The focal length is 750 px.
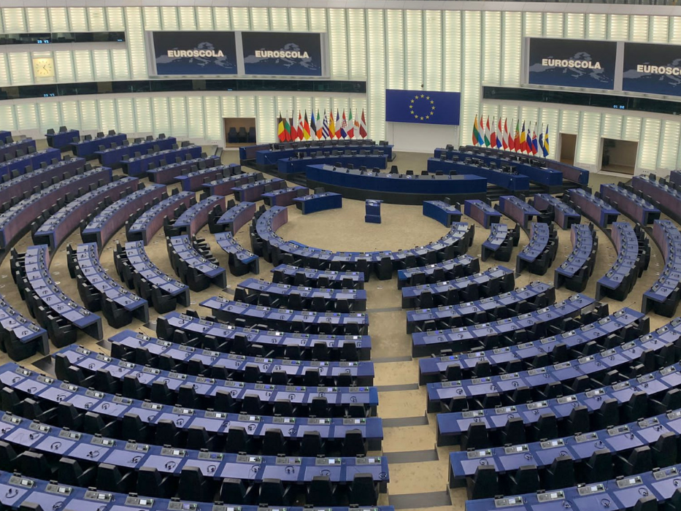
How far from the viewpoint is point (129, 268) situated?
954 inches

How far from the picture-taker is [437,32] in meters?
40.4

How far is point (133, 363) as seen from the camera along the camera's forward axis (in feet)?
58.3

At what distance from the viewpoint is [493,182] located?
117ft

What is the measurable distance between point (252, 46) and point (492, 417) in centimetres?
3077

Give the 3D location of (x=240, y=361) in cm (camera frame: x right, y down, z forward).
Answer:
(-237, 253, 1791)

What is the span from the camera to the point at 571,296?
72.5 ft

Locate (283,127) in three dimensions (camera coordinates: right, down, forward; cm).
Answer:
(-320, -723, 4242)

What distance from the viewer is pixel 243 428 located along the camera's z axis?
14718 millimetres

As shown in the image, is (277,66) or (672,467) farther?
(277,66)

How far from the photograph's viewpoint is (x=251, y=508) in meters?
12.6

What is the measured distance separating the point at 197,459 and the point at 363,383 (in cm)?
512

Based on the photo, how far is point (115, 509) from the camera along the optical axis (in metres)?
12.4

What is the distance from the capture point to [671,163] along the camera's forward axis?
35.7 metres

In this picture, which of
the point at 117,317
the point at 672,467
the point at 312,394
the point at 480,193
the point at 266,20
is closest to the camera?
the point at 672,467

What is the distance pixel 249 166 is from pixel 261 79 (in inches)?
218

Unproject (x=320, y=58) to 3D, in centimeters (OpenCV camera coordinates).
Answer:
(-108, -1084, 4135)

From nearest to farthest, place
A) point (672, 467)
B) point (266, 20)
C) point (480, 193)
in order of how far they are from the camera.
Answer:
point (672, 467) < point (480, 193) < point (266, 20)

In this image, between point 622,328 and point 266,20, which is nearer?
point 622,328

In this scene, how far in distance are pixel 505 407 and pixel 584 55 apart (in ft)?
83.5

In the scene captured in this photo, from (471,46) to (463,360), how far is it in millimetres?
26051

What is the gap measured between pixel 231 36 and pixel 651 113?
22059 millimetres

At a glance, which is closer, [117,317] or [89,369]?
[89,369]
